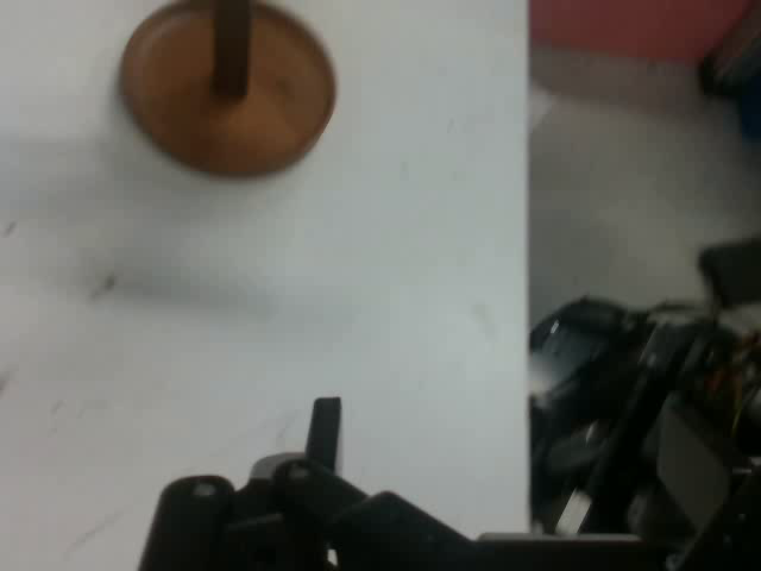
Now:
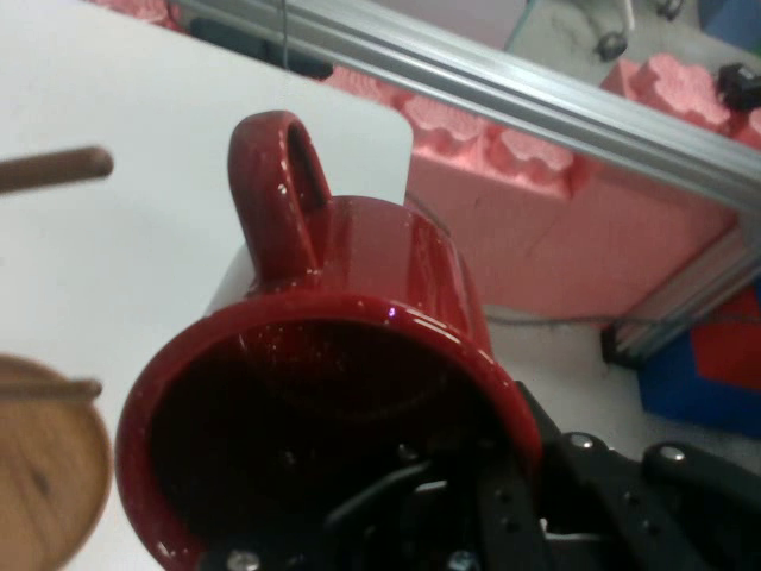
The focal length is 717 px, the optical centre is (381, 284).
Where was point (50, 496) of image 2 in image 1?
[293, 93]
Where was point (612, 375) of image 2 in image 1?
[711, 106]
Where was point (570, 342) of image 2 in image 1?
[667, 79]
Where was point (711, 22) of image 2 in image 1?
out of view
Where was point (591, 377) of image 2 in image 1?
[690, 110]
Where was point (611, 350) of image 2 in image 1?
[709, 82]
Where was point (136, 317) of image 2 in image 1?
out of view
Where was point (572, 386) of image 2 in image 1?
[672, 119]
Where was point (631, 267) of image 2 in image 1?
out of view
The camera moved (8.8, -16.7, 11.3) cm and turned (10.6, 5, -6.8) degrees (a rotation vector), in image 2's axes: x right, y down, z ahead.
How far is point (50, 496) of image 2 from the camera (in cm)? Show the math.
In image 1: (293, 93)
Lens distortion: small
Corrected for the turn = (293, 93) rotated by (-10.6, -5, 6.8) degrees = (248, 216)
Parallax in y = 216 - 496 = -280 px
Pixels from centre = 216 - 284 = -68 px
Depth = (focal length * move down - pixels from centre * move ahead) / parallax = (717 * (-16.7) - (-68) * 11.3) / (-280) = (-11973.9 - (-768.4)) / (-280) = -11205.5 / (-280) = 40.0 cm
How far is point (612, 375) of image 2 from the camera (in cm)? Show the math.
In image 1: (711, 106)
Lens distortion: small
Corrected for the turn = (711, 106) rotated by (-10.6, -5, 6.8) degrees = (641, 280)
Parallax in y = 280 - 375 = -95 px
Pixels from centre = 280 - 284 = -4 px
Depth = (focal length * move down - pixels from centre * move ahead) / parallax = (717 * (-16.7) - (-4) * 11.3) / (-95) = (-11973.9 - (-45.2)) / (-95) = -11928.7 / (-95) = 125.6 cm
